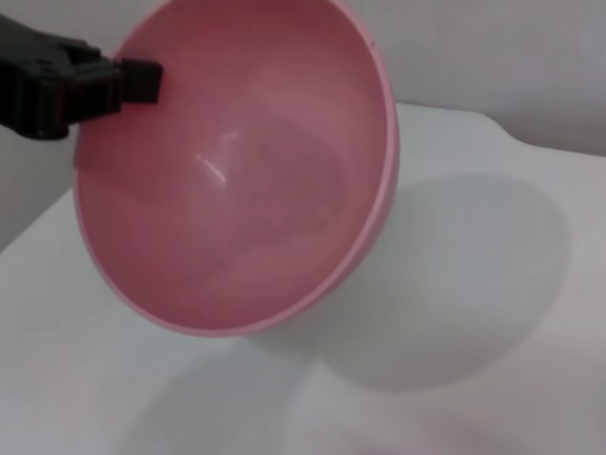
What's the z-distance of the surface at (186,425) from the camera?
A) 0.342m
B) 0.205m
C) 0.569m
A
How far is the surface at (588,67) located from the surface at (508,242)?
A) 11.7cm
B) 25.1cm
A
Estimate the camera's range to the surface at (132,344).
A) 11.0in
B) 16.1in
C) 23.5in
B
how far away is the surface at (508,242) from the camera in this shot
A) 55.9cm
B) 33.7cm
B
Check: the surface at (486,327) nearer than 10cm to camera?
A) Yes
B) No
B
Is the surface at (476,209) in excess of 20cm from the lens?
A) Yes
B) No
A
